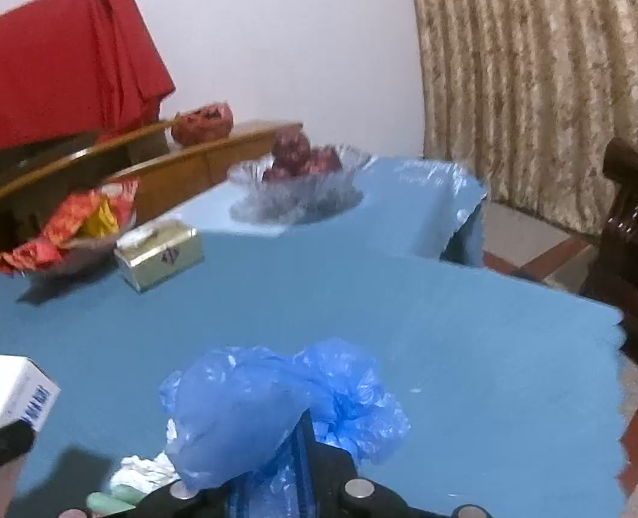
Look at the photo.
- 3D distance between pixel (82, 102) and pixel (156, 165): 39 centimetres
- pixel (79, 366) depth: 35 centimetres
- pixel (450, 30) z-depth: 190 centimetres
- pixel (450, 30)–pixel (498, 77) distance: 45 centimetres
